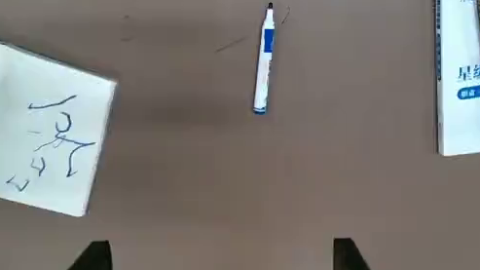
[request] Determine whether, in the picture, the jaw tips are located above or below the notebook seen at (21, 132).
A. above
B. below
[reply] B
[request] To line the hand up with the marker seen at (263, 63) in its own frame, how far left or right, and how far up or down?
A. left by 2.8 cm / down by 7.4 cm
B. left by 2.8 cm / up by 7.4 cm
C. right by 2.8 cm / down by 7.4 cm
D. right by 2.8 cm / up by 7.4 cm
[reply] D
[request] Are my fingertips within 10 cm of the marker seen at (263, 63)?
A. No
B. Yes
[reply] A
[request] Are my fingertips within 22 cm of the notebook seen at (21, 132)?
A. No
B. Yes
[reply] A
